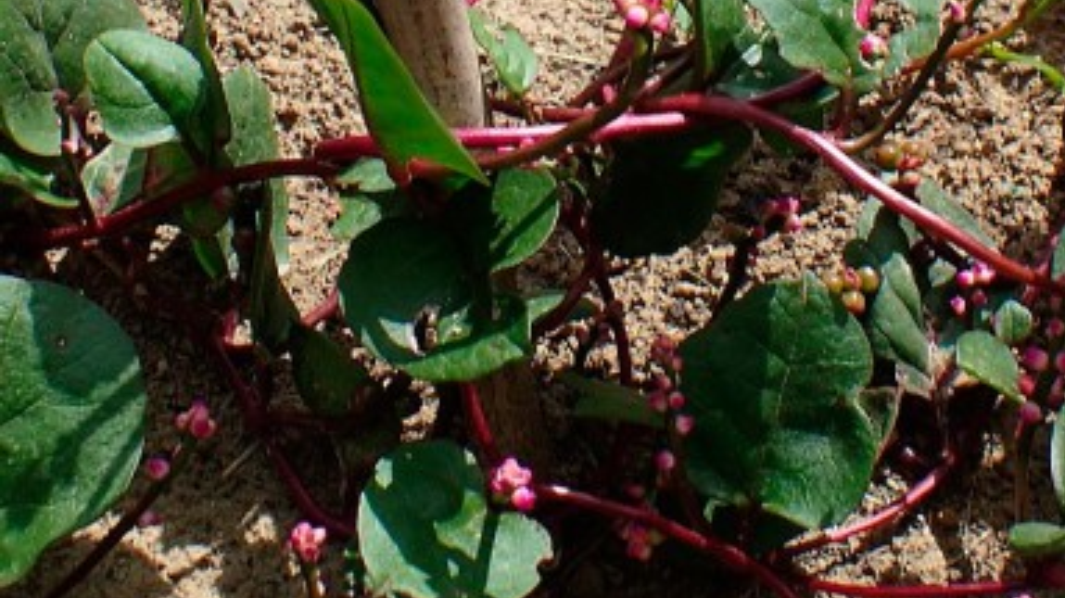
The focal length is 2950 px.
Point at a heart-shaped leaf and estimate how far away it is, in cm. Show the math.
Location: (782, 404)
Opposite edges: (771, 285), (793, 524)
Apparent size = √((793 − 771)² + (524 − 285)²) = 240 px
Actual size ≈ 6.5 cm
Depth = focal length × actual size ÷ apparent size = 2950 × 6.5 ÷ 240 = 79.9 cm
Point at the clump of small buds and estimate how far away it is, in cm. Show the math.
Location: (668, 385)
Opposite edges: (660, 335), (682, 438)
Apparent size = √((682 − 660)² + (438 − 335)²) = 105 px
Actual size ≈ 2.8 cm
Depth = focal length × actual size ÷ apparent size = 2950 × 2.8 ÷ 105 = 78.7 cm
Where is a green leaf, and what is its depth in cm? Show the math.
Location: (268, 209)
Opposite edges: (246, 68), (279, 351)
Apparent size = √((279 − 246)² + (351 − 68)²) = 285 px
Actual size ≈ 8.1 cm
Depth = focal length × actual size ÷ apparent size = 2950 × 8.1 ÷ 285 = 83.8 cm
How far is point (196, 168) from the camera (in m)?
0.806
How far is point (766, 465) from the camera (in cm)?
79.5
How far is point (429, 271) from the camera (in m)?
0.773
